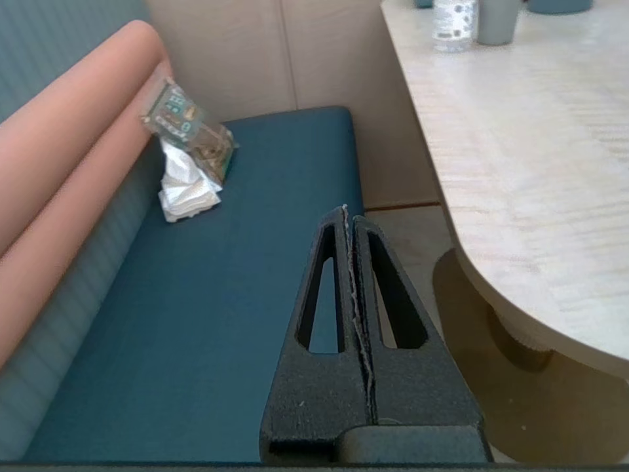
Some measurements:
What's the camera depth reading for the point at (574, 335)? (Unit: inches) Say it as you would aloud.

twelve inches

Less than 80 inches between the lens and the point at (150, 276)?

yes

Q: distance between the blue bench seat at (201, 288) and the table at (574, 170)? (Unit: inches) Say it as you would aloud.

twenty-six inches

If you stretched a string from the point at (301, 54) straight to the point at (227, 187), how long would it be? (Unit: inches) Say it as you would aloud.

twenty-two inches

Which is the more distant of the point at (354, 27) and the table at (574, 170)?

the point at (354, 27)

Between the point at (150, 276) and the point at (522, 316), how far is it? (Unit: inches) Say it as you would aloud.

thirty inches

